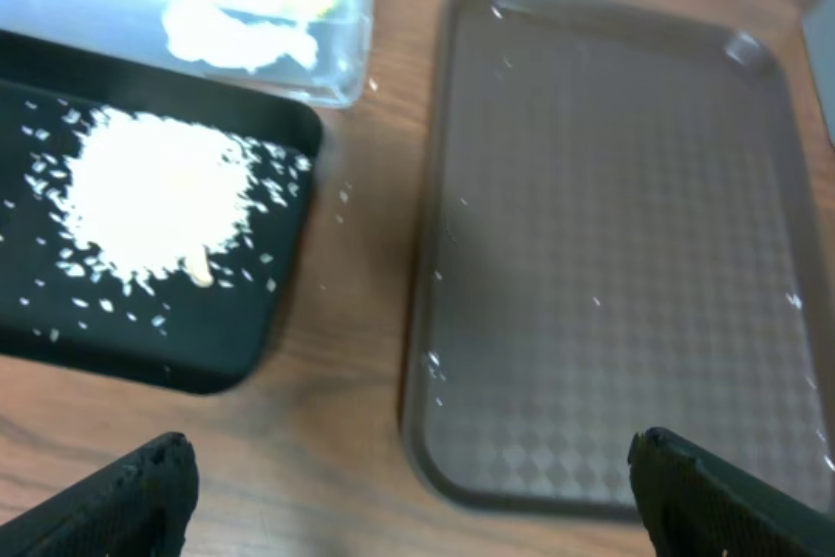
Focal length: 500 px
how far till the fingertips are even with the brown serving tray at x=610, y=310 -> Still 22.5 cm.
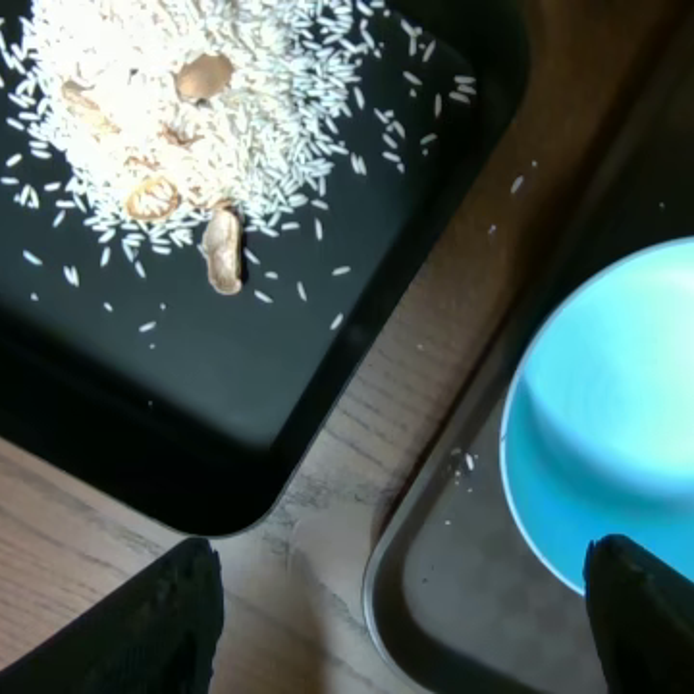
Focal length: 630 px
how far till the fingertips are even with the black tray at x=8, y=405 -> Still 10.3 cm.
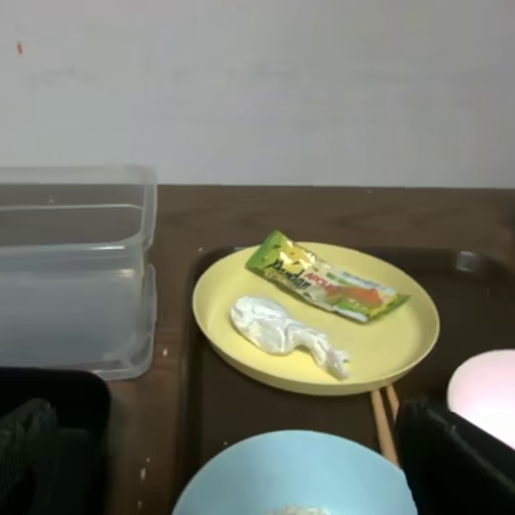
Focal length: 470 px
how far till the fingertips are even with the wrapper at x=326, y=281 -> Still 28.2 cm.
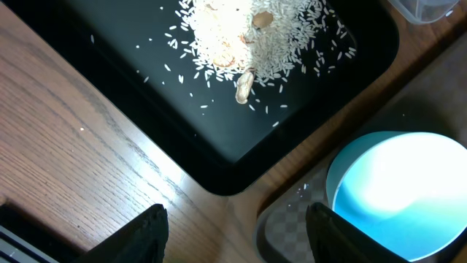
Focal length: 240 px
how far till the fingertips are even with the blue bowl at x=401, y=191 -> Still 11.4 cm.
